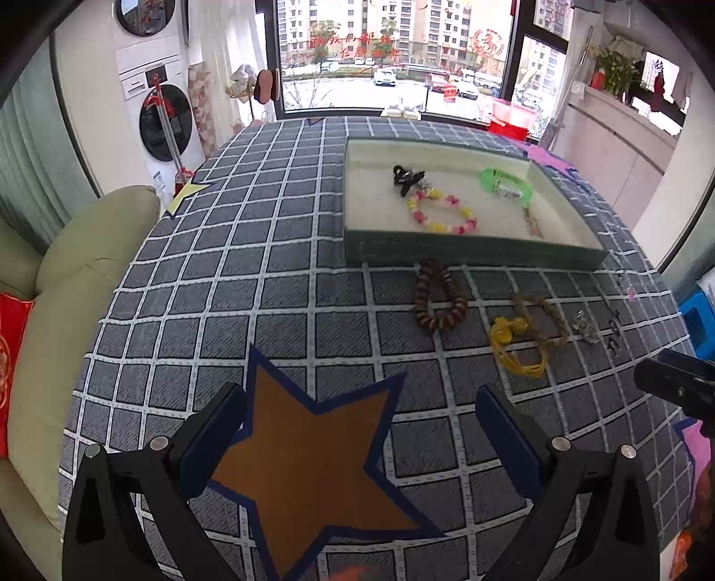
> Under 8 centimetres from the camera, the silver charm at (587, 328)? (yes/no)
No
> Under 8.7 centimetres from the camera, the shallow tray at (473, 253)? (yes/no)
No
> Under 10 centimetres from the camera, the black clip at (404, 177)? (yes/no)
No
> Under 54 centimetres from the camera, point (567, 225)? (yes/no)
Yes
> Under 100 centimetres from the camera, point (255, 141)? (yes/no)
Yes
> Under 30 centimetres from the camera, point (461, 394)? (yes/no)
Yes
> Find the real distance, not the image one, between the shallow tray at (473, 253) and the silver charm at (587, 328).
13.3 centimetres
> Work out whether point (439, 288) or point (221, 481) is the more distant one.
Point (439, 288)
